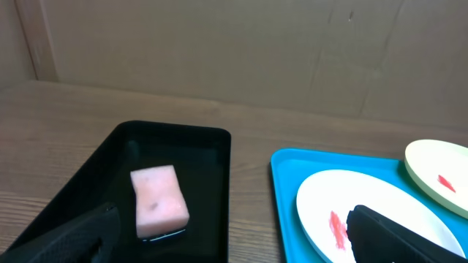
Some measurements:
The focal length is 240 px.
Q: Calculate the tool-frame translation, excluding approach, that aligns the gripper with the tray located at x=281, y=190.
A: 7.0 centimetres to the right and 16.1 centimetres down
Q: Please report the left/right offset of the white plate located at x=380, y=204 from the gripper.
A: 21.1 centimetres to the right
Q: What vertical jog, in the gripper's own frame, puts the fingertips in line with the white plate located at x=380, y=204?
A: 17.2 centimetres down
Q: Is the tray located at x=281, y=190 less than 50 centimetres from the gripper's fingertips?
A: Yes
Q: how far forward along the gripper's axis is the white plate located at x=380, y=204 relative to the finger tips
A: 19.0 centimetres
